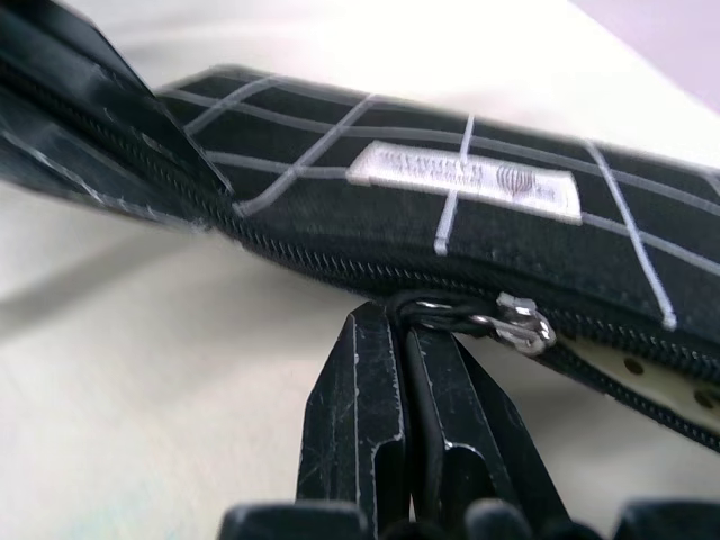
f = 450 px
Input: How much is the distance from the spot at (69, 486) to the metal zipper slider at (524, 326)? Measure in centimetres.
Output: 12.2 cm
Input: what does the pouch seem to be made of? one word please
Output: fabric
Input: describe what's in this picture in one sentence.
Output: a scuffed black gripper is holding the zipper pull of a partly open black pouch with white grid lines, on a pale surface.
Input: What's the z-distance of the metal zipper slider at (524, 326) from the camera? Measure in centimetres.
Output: 8.0 cm
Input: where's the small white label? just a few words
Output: on the pouch, above the zipper
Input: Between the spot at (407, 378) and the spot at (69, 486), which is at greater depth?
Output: the spot at (69, 486)
